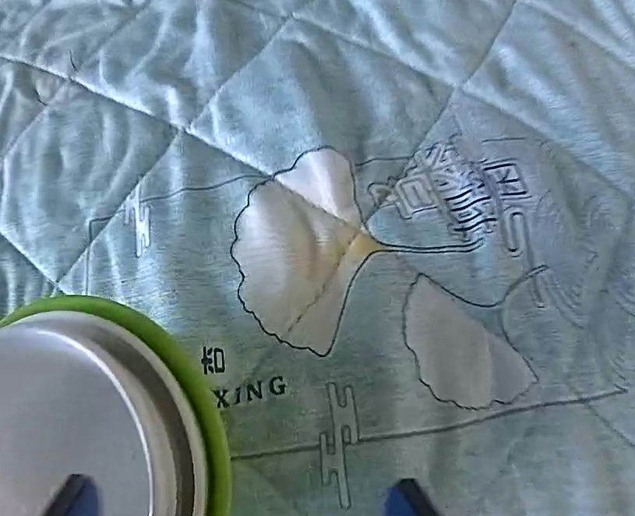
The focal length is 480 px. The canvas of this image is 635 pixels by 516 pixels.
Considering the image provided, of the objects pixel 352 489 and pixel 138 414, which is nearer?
pixel 138 414

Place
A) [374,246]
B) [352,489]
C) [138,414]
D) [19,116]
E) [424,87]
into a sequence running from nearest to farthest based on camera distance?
[138,414], [352,489], [374,246], [424,87], [19,116]

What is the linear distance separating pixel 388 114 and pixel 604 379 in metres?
0.153

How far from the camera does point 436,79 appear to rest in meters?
0.233

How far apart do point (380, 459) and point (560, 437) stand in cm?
7.5

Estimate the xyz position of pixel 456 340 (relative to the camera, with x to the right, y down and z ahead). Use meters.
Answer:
(0.056, 0.031, 0.183)

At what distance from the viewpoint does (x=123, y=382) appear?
120 mm

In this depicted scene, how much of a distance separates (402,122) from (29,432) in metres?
0.203

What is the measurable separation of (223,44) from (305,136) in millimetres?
88

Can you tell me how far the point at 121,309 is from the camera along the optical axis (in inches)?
5.80

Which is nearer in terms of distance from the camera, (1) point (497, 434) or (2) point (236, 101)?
(1) point (497, 434)

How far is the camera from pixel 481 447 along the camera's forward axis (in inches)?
6.57

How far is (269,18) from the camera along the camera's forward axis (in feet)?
0.860

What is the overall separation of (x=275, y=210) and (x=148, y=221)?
0.061 metres

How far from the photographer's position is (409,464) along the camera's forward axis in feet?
0.545

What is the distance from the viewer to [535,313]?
18.4 centimetres

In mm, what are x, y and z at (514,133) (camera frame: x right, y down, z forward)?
(97, -64, 217)

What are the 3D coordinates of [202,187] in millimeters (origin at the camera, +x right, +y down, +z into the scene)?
(-53, -34, 220)

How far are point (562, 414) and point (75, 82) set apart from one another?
317mm

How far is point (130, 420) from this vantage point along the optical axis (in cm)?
11.8

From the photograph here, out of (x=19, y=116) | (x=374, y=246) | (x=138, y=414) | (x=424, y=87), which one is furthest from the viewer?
(x=19, y=116)

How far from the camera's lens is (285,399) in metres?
0.179
